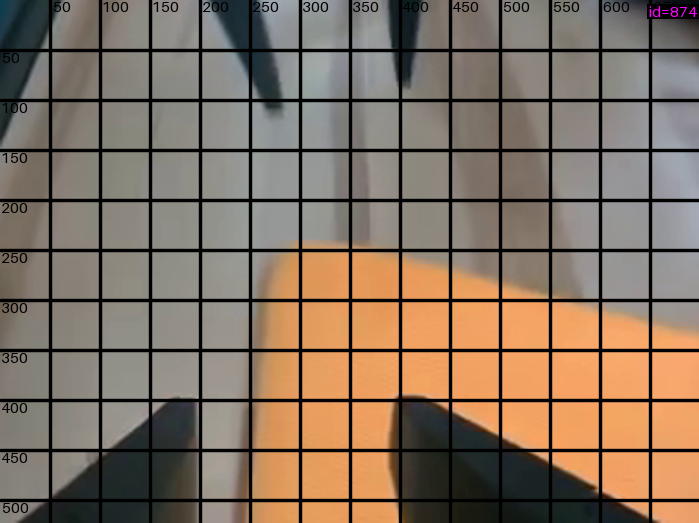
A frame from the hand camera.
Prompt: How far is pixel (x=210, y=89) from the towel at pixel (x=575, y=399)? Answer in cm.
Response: 19.0

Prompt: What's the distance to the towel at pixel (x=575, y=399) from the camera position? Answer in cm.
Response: 29.6

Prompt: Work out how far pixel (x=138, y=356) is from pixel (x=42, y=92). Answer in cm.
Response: 12.4

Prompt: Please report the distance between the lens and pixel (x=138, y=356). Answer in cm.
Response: 23.2

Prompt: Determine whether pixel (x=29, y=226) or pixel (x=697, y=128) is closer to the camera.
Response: pixel (x=29, y=226)

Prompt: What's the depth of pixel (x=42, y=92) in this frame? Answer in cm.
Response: 29.0

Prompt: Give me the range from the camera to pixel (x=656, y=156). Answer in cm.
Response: 44.2

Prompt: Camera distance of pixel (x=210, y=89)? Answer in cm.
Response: 33.2

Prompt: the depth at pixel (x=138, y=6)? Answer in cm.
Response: 35.2

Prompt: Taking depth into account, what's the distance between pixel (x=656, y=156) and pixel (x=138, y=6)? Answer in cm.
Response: 27.8

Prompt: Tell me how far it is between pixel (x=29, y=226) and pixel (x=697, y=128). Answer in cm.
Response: 38.8

